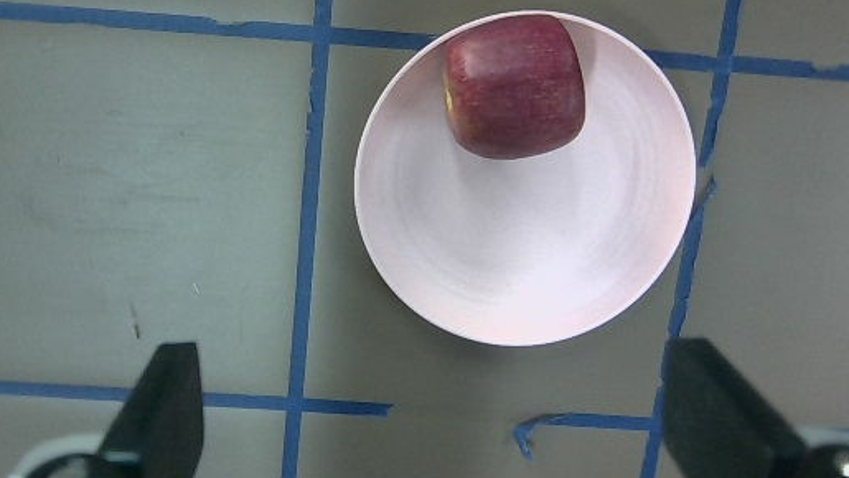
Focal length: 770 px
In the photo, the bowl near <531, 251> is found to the right of the gripper.
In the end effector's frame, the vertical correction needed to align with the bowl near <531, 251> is 7.3 cm down.
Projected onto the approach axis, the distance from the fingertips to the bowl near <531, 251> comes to 31.0 cm.
